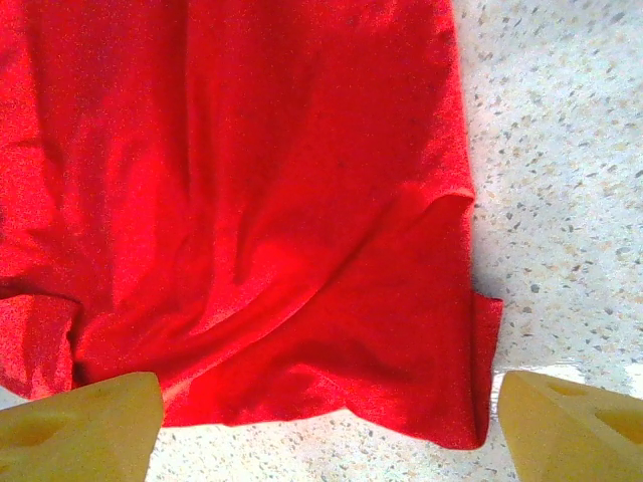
Q1. Let me know the depth of the hem at pixel 403,401.
A1. approx. 19.9 cm

Q2. Find which of the spot at pixel 111,300 and the spot at pixel 293,96 lies farther from the camera.
A2. the spot at pixel 111,300

Q3. Give an estimate of the distance between the spot at pixel 111,300 and the hem at pixel 403,401.
A3. approx. 22.6 cm

Q4. Give the 3D distance separating the spot at pixel 171,370 and the spot at pixel 424,101.
A4. approx. 23.2 cm

Q5. Find the distance between the spot at pixel 477,357 and the camera.
A5. approx. 17.8 cm

Q6. Depth estimate for the spot at pixel 247,213, please.
A6. approx. 22.9 cm

Q7. Is the spot at pixel 171,370 less than 10 cm from the camera? (Y/N)
A7. N

